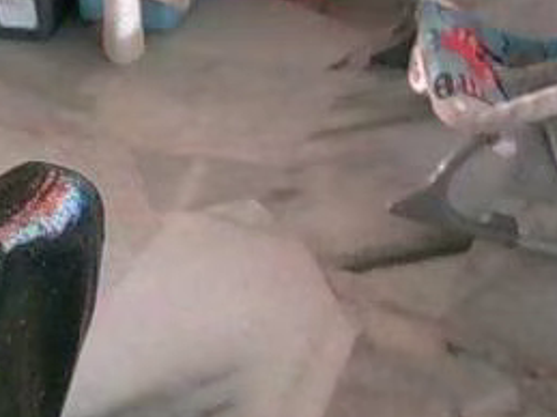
<question>Tell me if the point at (325, 360) is farther away than the point at (69, 282).</question>
<answer>Yes</answer>
<question>How far from the camera would you say the point at (482, 396) is? [centimeters]</question>
<answer>102.1</answer>
<question>Camera-wise, the point at (403, 387) or the point at (13, 353), which is closer?</question>
<answer>point at (13, 353)</answer>
<question>Guess how far the point at (44, 237) is from the lens. [centimeters]</question>
<answer>8.5</answer>
<question>Along the viewing direction, how far away is the point at (355, 312)? [centimeters]</question>
<answer>110.9</answer>
<question>In three-dimensional space, how far apart are the point at (482, 396) and the point at (403, 387)? [centimeters]</question>
<answer>9.3</answer>
